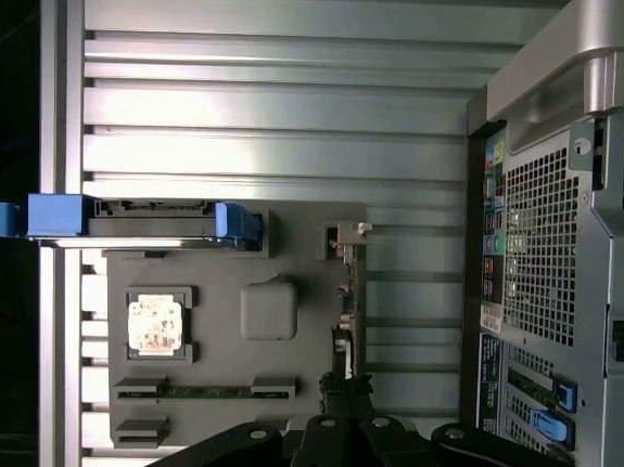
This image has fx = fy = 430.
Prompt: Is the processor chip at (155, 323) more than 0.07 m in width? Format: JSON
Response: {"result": false}

